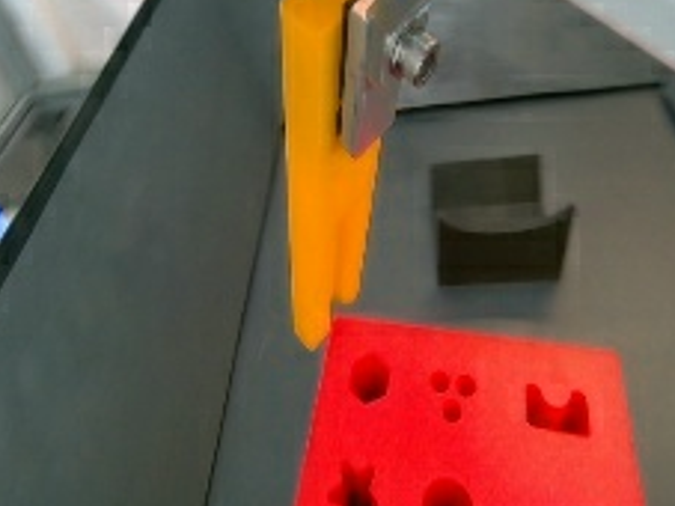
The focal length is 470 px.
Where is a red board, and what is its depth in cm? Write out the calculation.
Location: (432, 450)
Edges: (310, 446), (631, 446)
Size in pixels = 631 - 310 = 321 px
Physical size ~ 22.8 cm
Depth = focal length * physical size / size in pixels = 470 * 22.8 / 321 = 33.4 cm
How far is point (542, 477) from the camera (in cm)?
32.0
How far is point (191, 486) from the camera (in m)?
0.397
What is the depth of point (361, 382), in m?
0.413
